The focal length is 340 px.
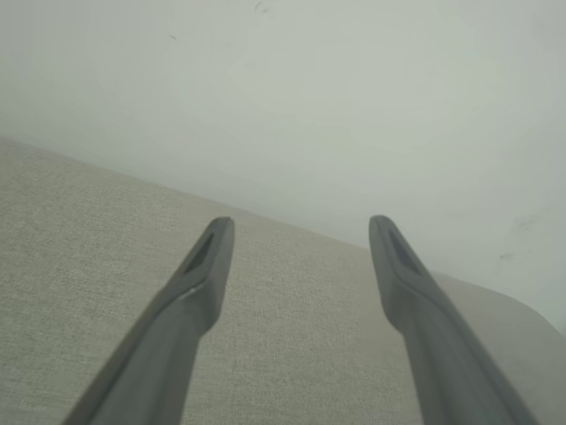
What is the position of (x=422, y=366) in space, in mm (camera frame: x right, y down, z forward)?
(28, 31, 66)

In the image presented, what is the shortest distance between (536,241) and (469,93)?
17.54 inches

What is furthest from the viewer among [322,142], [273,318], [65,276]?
[322,142]

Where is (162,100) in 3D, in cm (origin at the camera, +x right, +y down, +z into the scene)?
(-19.4, -18.1, 56.3)

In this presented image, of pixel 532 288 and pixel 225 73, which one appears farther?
pixel 532 288

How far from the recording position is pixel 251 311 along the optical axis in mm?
321

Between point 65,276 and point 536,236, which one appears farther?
point 536,236

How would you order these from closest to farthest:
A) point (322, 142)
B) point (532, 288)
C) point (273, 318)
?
1. point (273, 318)
2. point (322, 142)
3. point (532, 288)

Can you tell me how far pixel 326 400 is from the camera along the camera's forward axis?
0.273m

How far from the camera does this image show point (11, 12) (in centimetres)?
48.8

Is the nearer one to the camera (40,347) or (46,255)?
(40,347)

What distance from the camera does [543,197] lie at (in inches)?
28.62

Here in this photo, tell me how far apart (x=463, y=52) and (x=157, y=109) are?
52.9cm

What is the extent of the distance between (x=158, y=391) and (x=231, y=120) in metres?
0.560

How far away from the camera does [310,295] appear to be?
373 millimetres

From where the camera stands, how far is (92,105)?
559 mm

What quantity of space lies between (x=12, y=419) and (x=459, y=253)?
81.3 centimetres

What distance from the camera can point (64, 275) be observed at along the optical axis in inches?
11.02

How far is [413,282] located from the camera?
0.077 meters

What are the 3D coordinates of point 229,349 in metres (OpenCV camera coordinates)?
(-0.043, 0.109, 0.279)

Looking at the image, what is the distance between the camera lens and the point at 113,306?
0.895ft

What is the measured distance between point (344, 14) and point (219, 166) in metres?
0.327

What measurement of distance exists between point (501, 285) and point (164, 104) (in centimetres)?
88.8
